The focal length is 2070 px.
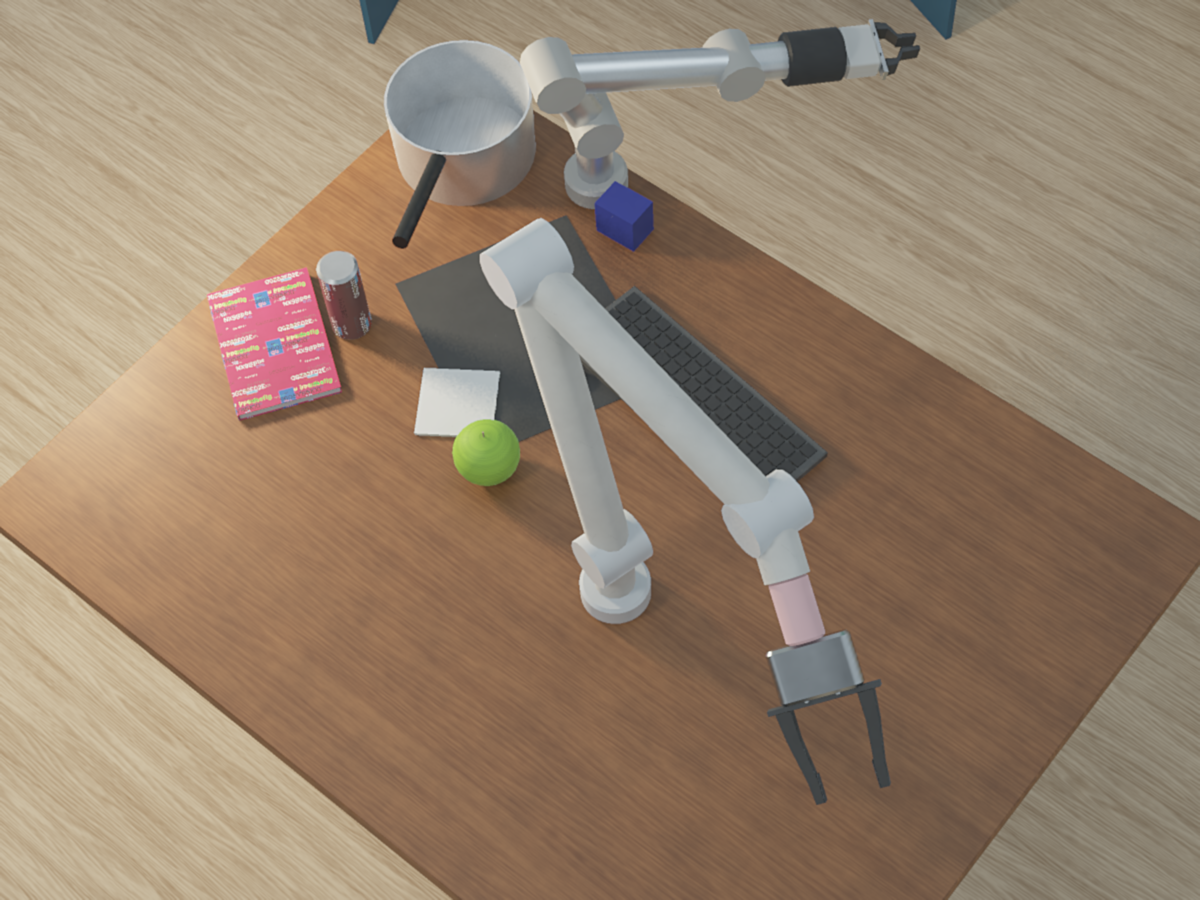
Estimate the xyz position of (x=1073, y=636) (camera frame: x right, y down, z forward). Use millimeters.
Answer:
(566, 223, 2476)

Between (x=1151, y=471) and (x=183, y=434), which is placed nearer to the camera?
(x=183, y=434)

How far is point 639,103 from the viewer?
4.038 m

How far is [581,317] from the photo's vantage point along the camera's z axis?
2.094 meters

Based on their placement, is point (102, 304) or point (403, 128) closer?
point (403, 128)

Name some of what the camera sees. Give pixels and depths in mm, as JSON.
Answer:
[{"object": "pot", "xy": [459, 118], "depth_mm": 2924}, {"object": "book", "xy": [273, 344], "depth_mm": 2729}]

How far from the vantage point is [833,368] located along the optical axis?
2686mm

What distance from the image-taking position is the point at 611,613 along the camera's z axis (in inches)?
97.83

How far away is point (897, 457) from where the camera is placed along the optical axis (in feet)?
8.574

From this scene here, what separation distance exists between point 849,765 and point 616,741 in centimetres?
27.3

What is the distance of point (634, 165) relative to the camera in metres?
3.960

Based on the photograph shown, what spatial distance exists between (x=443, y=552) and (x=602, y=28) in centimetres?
185.5

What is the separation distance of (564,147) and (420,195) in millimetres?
284

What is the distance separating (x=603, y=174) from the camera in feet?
9.187

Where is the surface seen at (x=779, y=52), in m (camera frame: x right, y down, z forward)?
(0.240, -0.531, 2.770)

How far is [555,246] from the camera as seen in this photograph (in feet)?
6.828

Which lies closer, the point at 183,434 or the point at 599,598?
the point at 599,598

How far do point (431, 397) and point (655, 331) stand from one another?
0.304 meters
